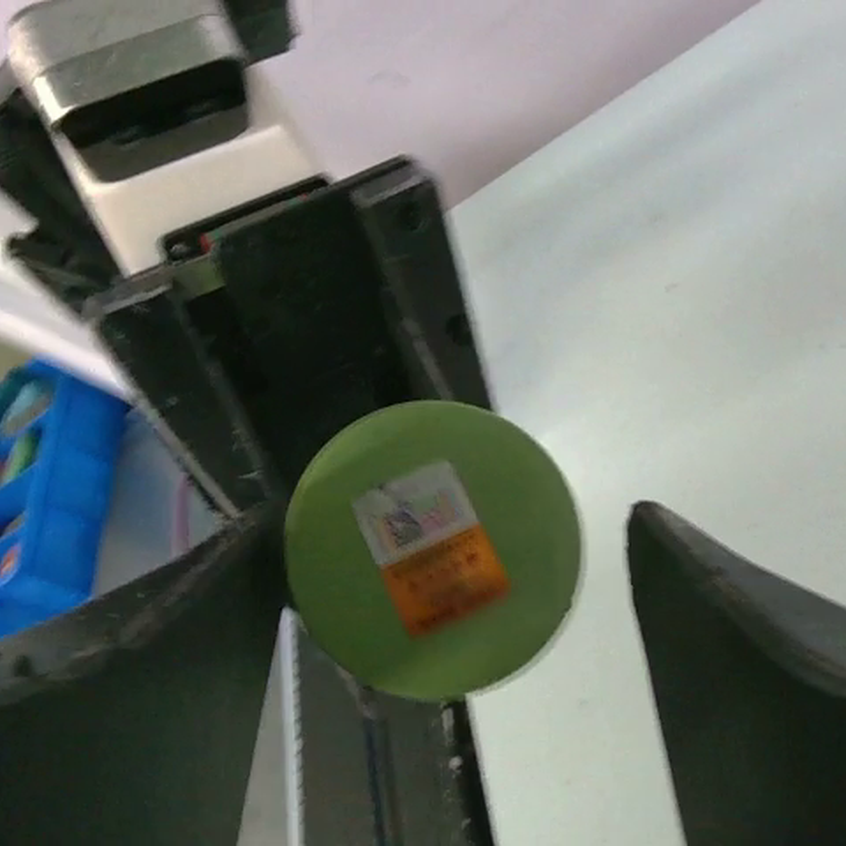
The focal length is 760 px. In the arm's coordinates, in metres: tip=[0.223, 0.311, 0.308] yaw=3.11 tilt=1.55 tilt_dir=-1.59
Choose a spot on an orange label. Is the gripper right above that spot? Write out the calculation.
Orange label: at (446, 580)
Where the gripper would land: (458, 513)
Gap right in the picture ≈ 0.008 m
Gap up in the picture ≈ -0.023 m
Picture right, in the arm's axes = (cos(yaw), sin(yaw)) = (cos(3.11), sin(3.11)) = (-1.000, 0.032)
Picture up, in the arm's axes = (-sin(yaw), cos(yaw)) = (-0.032, -1.000)
Move = gap right × picture right + gap up × picture up = 0.008 × (-1.000, 0.032) + (-0.023) × (-0.032, -1.000) = (-0.007, 0.023) m
Goal = tip + move = (0.223, 0.311) + (-0.007, 0.023) = (0.216, 0.334) m
Distance to move = √((-0.007)² + 0.023²) = 0.024 m
Lined up (within 0.02 m)? 0.024 ≥ 0.02, so no
